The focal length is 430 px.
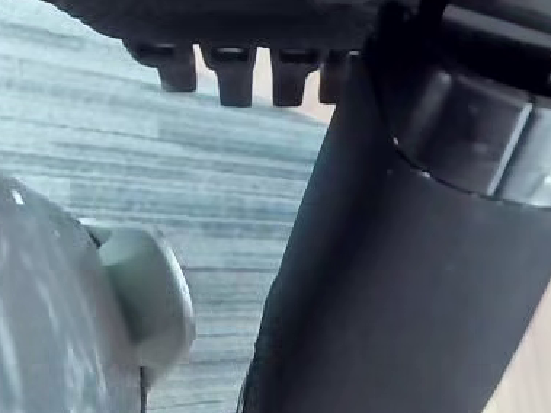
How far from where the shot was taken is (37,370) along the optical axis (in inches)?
2.83

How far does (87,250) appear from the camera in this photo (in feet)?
0.35

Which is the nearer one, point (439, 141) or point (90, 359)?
point (439, 141)

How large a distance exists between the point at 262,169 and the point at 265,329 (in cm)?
43.9

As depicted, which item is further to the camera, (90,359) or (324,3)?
(90,359)

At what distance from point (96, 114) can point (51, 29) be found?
0.10m

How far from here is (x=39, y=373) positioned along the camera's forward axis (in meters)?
0.07

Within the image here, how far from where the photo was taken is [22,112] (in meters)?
0.43

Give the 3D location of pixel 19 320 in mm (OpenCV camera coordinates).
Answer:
(-40, 17, 71)

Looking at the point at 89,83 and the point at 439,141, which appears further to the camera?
the point at 89,83

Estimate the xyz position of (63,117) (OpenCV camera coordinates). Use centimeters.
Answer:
(-21.1, -9.0, 43.9)

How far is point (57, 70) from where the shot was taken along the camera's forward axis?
1.466ft

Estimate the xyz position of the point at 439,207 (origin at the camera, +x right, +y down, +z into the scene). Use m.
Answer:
(0.017, 0.000, 0.045)

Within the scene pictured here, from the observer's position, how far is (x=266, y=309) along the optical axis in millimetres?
70

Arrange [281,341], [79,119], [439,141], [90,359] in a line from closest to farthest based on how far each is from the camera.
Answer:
1. [439,141]
2. [281,341]
3. [90,359]
4. [79,119]

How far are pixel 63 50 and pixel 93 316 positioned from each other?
1.457ft

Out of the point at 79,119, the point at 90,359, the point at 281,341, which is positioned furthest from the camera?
the point at 79,119

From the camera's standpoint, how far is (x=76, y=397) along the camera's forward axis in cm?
8.0

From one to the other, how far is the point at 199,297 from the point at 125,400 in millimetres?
352

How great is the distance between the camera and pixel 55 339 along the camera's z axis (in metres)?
0.08

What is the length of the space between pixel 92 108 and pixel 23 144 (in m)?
0.07

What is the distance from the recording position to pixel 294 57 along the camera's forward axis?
107mm
